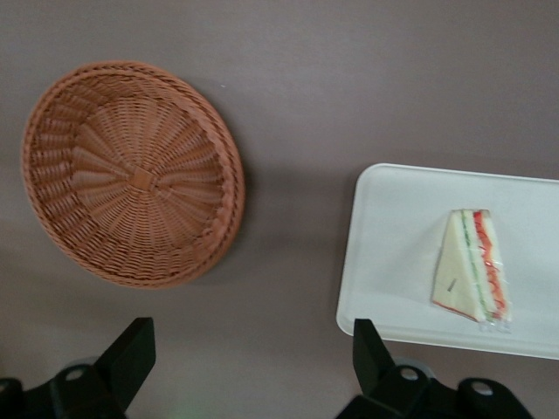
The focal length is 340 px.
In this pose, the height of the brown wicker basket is 0.059 m.
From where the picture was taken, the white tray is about 0.465 m away.
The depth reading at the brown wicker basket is 0.468 m.
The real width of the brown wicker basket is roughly 0.288 m.
